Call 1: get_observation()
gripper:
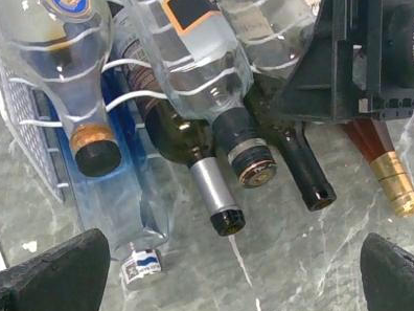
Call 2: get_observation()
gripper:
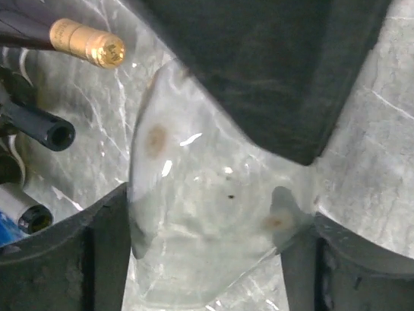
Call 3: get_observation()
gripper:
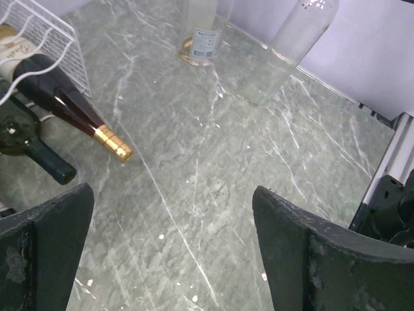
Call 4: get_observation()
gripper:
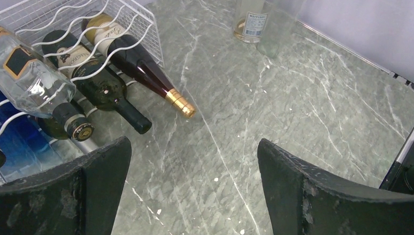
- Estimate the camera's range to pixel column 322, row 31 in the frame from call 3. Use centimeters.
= 40.0
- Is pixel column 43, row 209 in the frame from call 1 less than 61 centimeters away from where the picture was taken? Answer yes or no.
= Yes.
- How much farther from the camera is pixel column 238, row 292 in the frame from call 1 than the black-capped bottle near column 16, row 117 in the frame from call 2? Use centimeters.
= 9.2
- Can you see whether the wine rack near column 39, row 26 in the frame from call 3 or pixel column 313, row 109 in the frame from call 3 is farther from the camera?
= pixel column 313, row 109 in the frame from call 3
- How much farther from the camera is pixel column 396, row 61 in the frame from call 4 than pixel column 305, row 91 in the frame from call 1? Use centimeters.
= 25.7
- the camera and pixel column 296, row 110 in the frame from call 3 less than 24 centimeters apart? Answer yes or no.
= No.
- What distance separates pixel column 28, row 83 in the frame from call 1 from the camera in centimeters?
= 37.8
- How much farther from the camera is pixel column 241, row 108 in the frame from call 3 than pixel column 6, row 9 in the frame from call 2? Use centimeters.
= 24.6
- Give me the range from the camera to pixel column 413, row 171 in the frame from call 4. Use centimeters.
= 40.8
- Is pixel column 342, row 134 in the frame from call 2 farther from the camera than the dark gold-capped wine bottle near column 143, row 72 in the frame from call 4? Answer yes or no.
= No.
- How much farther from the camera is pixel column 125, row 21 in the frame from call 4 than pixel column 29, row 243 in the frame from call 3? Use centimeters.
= 40.4
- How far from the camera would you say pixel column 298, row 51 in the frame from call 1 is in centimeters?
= 40.4
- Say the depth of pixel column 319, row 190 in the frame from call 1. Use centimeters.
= 40.8
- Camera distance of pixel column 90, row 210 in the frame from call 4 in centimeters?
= 9.3
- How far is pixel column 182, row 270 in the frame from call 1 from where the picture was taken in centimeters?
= 41.9
